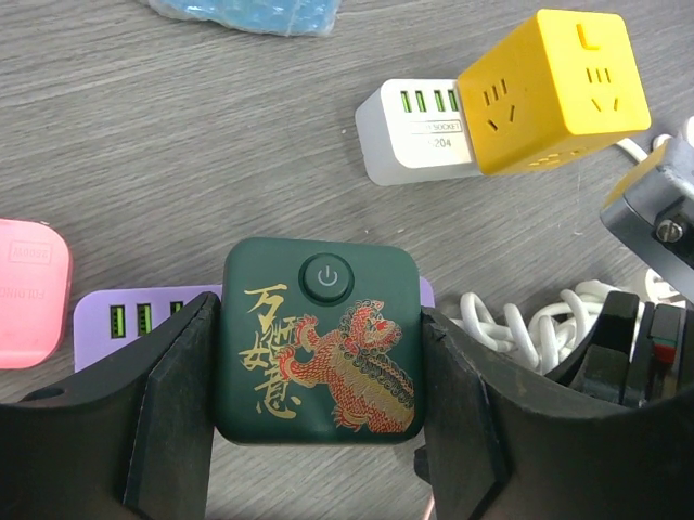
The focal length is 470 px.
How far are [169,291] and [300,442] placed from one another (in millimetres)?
95

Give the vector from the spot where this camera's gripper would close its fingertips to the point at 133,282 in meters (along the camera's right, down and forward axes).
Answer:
(-0.088, -0.009, 0.057)

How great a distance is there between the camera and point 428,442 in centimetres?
13.4

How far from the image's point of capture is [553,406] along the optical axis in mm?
72

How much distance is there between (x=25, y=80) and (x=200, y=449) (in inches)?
7.30

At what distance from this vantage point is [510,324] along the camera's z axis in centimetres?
25.5

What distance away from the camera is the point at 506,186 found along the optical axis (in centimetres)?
30.8

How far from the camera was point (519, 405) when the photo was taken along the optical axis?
0.074 metres

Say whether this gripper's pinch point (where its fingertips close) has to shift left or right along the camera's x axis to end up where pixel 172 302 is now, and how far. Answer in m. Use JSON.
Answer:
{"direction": "left", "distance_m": 0.062}

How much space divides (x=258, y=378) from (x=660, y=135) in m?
0.400

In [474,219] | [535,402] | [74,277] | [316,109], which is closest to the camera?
[535,402]

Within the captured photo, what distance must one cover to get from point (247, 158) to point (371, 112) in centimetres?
7.1

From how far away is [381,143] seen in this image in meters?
0.248

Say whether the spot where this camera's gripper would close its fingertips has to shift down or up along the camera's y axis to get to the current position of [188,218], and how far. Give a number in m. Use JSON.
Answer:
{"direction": "up", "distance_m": 0.039}

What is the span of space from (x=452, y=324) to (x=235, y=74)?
185 millimetres

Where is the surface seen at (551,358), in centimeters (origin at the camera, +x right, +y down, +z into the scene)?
(10.7, 5.1, 24.7)

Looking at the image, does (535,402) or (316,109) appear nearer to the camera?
(535,402)

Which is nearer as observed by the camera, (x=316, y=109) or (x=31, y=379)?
(x=31, y=379)

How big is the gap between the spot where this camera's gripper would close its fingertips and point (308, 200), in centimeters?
11.2

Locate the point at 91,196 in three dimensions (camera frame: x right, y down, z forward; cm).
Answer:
(-11.4, -2.8, 20.5)

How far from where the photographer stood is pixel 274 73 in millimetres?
252

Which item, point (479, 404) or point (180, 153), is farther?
point (180, 153)

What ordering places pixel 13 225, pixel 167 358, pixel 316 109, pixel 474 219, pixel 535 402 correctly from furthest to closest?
pixel 474 219
pixel 316 109
pixel 13 225
pixel 167 358
pixel 535 402

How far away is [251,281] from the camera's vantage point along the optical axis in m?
0.127

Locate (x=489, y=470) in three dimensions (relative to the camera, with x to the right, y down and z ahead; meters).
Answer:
(0.025, 0.038, 0.084)

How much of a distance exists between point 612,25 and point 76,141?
257 mm

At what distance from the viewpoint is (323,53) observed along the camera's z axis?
0.267m
